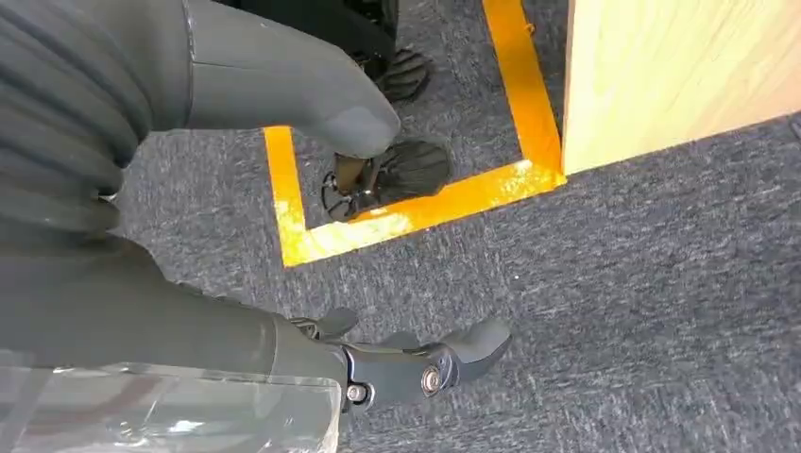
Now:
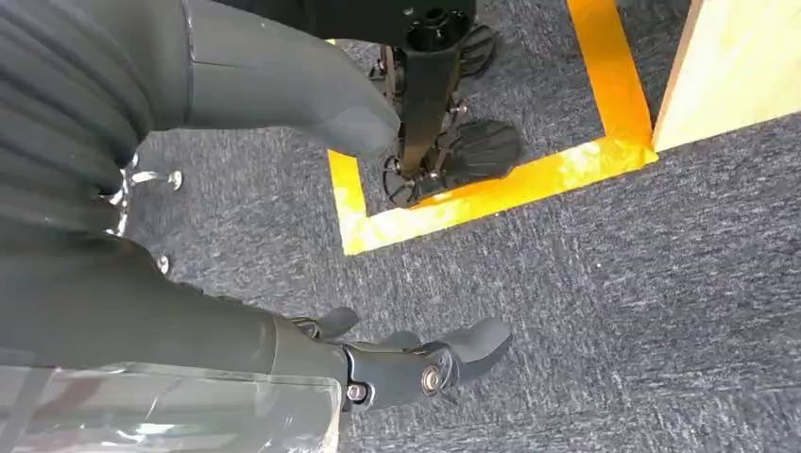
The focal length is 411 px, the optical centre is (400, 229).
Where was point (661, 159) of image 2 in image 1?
[570, 182]
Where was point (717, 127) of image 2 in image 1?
[614, 155]
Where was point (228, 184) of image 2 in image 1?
[167, 195]
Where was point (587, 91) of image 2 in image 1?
[508, 118]
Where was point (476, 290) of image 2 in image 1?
[408, 300]
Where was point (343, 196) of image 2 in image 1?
[283, 210]
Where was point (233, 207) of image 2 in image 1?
[172, 218]
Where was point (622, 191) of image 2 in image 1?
[537, 209]
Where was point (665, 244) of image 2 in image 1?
[572, 258]
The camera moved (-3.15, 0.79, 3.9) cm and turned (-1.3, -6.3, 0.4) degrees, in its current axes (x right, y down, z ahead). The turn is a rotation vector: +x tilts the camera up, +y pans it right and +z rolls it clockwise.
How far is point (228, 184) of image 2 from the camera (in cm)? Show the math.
In image 1: (167, 195)
Lens distortion: small
With the camera's turn undone = (167, 195) rotated by (1.3, 6.3, -0.4) degrees = (223, 189)
Shift in x = 223 - 228 = -5 px, too small to triangulate
Depth ≈ 94.8 cm
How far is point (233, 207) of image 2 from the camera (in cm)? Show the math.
In image 1: (172, 218)
Lens distortion: small
With the camera's turn undone = (172, 218) rotated by (1.3, 6.3, -0.4) degrees = (228, 211)
Shift in x = 228 - 233 = -5 px, too small to triangulate
Depth ≈ 93.1 cm
